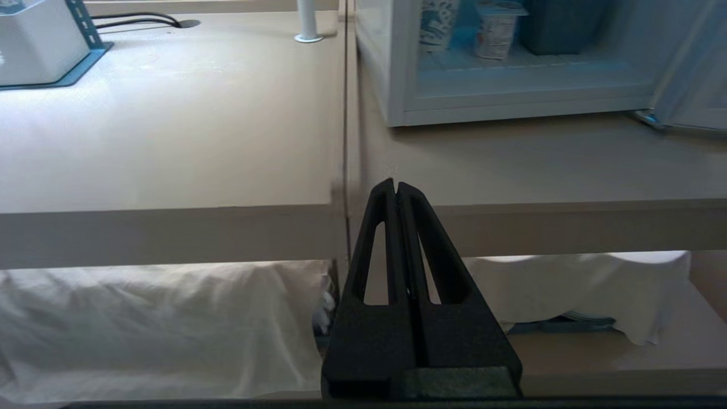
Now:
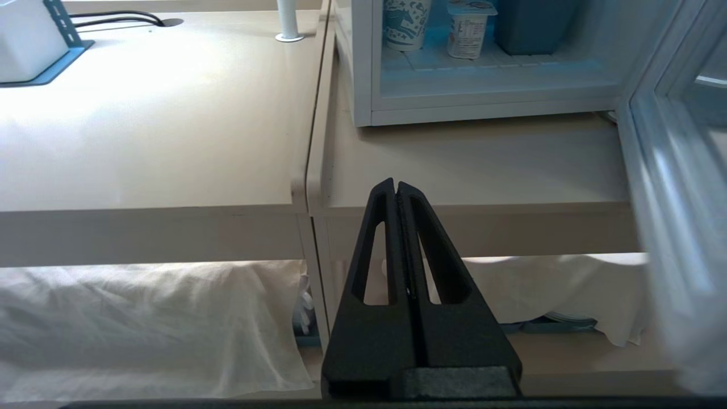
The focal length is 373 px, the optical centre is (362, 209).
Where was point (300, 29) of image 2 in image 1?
[318, 30]
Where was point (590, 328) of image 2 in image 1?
[608, 327]
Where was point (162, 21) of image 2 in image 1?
[179, 23]
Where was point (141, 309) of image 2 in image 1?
[162, 310]
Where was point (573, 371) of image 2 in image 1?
[592, 370]
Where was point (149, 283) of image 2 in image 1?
[170, 284]
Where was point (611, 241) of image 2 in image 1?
[643, 240]
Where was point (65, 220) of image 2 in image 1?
[103, 220]
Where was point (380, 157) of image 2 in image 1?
[413, 156]
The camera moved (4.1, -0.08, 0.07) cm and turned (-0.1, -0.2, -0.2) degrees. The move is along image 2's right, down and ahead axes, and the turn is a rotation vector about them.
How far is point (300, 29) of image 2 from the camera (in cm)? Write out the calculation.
In image 1: (318, 30)
Lens distortion: small
Corrected for the turn = (318, 30) rotated by (0.1, 0.2, 0.2) degrees = (320, 29)
Shift in x = 320 − 300 = 20 px
Pixels from centre = 320 − 362 = -42 px
Depth = (focal length × move right − pixels from centre × move ahead) / shift = (373 × 4.1 − (-42) × 0.07) / 20 = (1529.3 − (-2.94)) / 20 = 1532.24 / 20 = 76.6 cm
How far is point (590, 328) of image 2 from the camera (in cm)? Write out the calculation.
In image 1: (608, 327)
Lens distortion: small
Corrected for the turn = (608, 327) rotated by (0.1, 0.2, 0.2) degrees = (609, 327)
Shift in x = 609 − 590 = 19 px
Pixels from centre = 609 − 362 = 247 px
Depth = (focal length × move right − pixels from centre × move ahead) / shift = (373 × 4.1 − 247 × 0.07) / 19 = (1529.3 − 17.29) / 19 = 1512.01 / 19 = 79.6 cm
